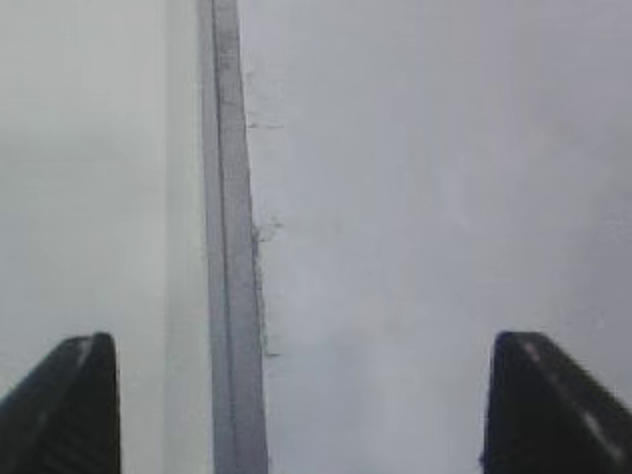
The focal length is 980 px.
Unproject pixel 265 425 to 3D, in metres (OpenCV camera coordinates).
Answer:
(-0.016, 0.059, 0.320)

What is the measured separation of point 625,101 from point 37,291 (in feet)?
0.798

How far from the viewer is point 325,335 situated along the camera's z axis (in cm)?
33.9

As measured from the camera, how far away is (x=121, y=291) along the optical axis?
350 millimetres

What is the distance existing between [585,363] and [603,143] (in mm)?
98

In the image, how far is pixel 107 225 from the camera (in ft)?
1.197

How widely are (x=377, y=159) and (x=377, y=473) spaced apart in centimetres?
12.4

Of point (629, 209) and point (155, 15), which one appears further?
point (155, 15)

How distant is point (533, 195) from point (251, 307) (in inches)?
4.58

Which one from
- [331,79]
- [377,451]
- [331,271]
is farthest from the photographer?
[331,79]

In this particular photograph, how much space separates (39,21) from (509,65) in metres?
0.205

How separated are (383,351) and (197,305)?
0.067m

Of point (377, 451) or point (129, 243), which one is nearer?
point (377, 451)

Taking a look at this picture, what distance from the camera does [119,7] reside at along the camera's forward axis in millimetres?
429

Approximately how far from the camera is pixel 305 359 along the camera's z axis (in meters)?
0.334

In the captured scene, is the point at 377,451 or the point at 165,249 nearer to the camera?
the point at 377,451

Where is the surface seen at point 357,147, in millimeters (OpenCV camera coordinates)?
(16, -35, 385)

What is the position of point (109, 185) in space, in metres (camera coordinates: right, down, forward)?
(-0.079, -0.020, 0.375)

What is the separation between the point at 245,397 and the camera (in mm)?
326

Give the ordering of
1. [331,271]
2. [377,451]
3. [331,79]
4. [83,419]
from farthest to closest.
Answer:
[331,79] → [331,271] → [377,451] → [83,419]

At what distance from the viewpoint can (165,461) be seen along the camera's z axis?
317mm

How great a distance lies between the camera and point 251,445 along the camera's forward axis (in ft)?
1.038

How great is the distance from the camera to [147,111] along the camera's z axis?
15.59 inches
